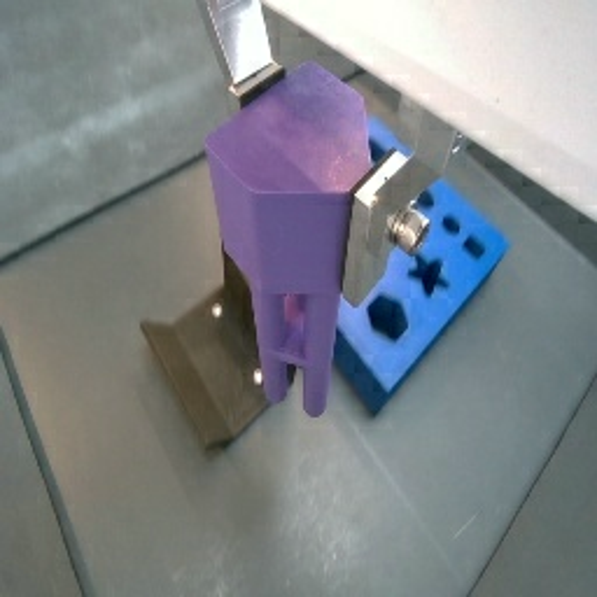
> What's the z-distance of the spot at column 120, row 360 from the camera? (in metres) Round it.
0.38 m.
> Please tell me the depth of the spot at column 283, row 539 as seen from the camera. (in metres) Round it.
0.32 m.
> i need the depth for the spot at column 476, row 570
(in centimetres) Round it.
32 cm.
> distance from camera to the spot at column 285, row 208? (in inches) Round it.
5 in.
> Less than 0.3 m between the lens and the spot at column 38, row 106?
No.
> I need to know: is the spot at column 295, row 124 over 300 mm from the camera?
No.
